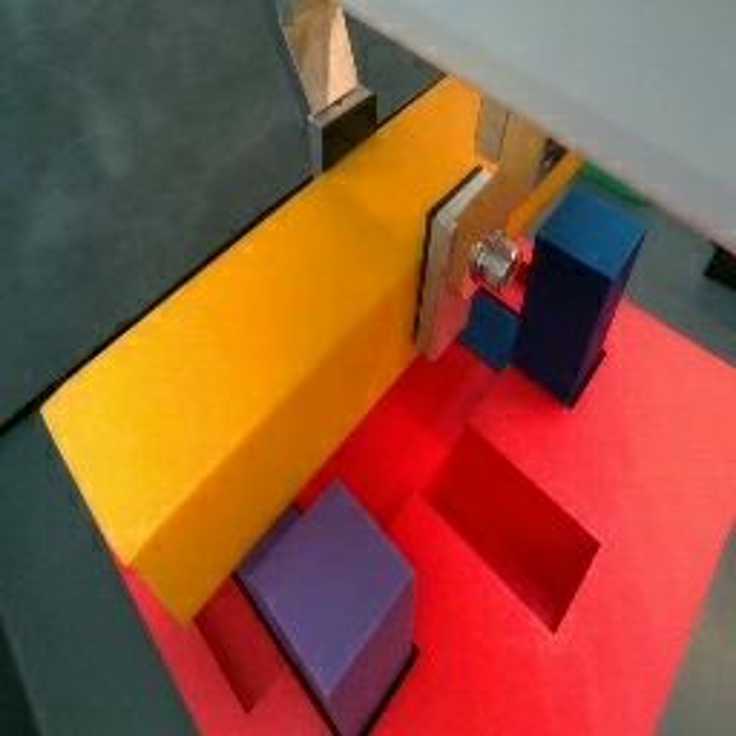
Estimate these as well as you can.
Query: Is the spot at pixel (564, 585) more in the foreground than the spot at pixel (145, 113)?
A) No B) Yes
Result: B)
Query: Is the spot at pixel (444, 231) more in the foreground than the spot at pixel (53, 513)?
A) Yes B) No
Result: A)
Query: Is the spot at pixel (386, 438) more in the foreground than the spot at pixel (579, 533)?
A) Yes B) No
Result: B)
